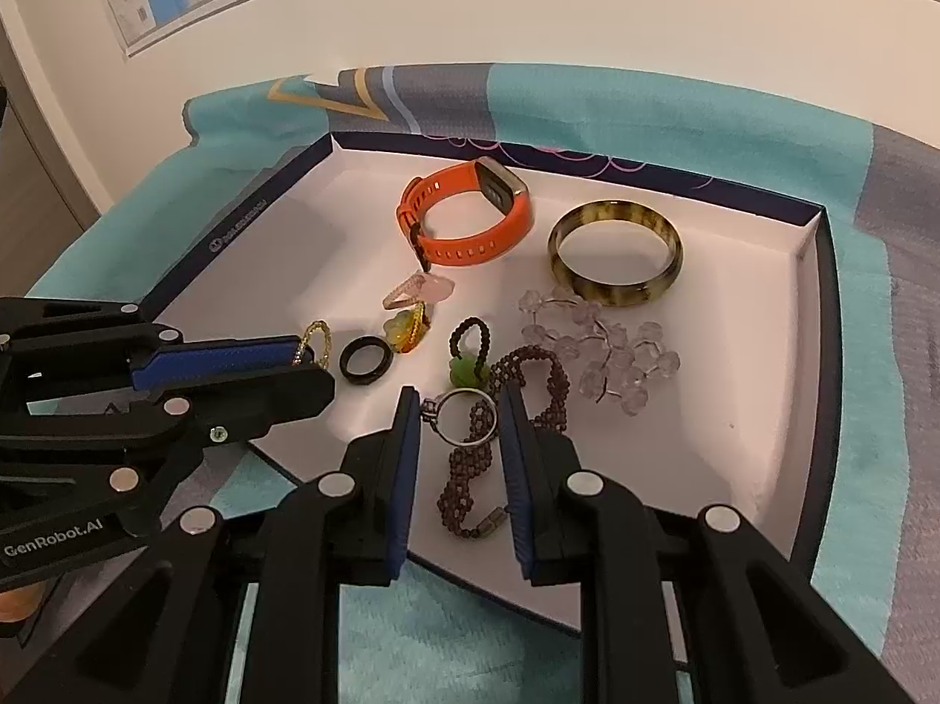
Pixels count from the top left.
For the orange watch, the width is 0.06 metres.
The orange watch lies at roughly 0.23 metres from the camera.
